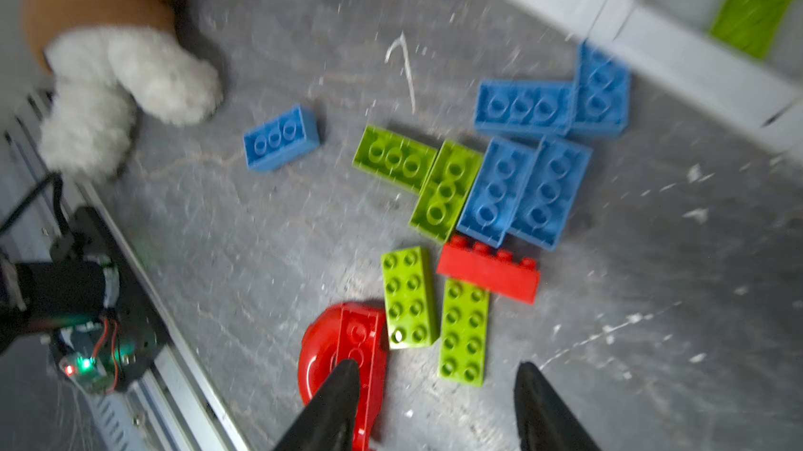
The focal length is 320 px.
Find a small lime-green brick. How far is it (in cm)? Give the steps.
Location: (411, 310)
Edges: (384, 301), (434, 295)
Size in pixels = √((434 − 384)² + (301 − 295)²) = 50 px
Physical size ≈ 3.6 cm
Depth = focal length × physical size ÷ size in pixels = 320 × 3.6 ÷ 50 = 23.0 cm
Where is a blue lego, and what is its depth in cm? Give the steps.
Location: (490, 208)
Edges: (477, 239), (516, 143)
Size in pixels = √((516 − 477)² + (239 − 143)²) = 104 px
Physical size ≈ 6.7 cm
Depth = focal length × physical size ÷ size in pixels = 320 × 6.7 ÷ 104 = 20.6 cm
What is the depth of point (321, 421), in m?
0.066
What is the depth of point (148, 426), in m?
0.302
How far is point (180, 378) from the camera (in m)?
0.301
